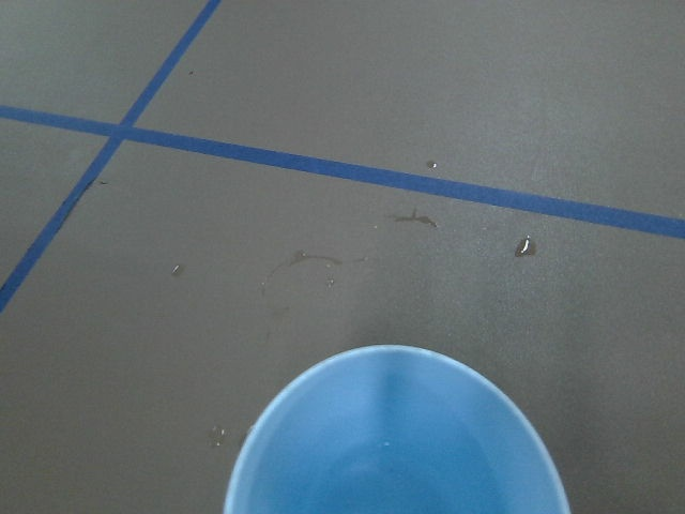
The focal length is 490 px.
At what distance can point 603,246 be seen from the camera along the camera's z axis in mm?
219

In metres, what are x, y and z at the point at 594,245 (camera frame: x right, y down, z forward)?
(0.112, -0.004, 0.220)

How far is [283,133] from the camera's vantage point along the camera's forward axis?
284mm

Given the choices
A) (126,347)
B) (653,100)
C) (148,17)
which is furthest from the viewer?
(148,17)

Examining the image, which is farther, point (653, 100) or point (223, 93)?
point (223, 93)

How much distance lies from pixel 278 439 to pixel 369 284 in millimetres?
87

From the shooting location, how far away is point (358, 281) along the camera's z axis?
22.9 centimetres

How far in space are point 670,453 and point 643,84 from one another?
18.9 centimetres

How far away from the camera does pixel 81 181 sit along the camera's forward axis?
28.9 cm

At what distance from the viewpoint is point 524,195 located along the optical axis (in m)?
0.238

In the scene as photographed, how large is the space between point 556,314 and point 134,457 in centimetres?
18.5

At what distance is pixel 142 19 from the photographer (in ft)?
1.198

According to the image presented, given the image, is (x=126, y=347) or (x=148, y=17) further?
(x=148, y=17)

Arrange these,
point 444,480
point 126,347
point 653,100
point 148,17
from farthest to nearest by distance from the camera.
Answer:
point 148,17 > point 653,100 > point 126,347 > point 444,480

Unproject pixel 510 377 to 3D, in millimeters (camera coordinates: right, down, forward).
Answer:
(67, 49, 197)

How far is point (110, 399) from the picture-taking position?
21.8cm

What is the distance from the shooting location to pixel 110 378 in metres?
0.223

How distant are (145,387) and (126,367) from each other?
0.047ft

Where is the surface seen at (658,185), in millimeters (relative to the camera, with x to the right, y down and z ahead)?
(148, -32, 230)

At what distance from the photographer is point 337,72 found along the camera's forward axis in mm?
303

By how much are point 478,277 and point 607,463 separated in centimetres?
8.5

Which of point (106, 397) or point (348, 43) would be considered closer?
point (106, 397)

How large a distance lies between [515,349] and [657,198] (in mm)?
102
